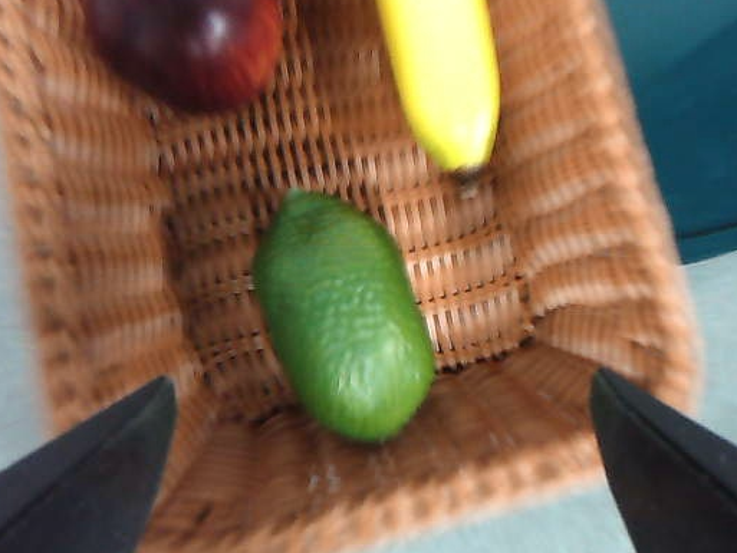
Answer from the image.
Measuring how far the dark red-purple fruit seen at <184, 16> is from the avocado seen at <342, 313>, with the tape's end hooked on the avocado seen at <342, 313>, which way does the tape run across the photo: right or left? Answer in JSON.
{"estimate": "left"}
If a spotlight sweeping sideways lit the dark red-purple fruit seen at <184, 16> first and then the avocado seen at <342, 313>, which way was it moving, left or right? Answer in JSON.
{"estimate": "right"}
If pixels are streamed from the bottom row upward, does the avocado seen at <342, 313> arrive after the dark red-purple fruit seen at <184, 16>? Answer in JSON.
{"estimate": "no"}
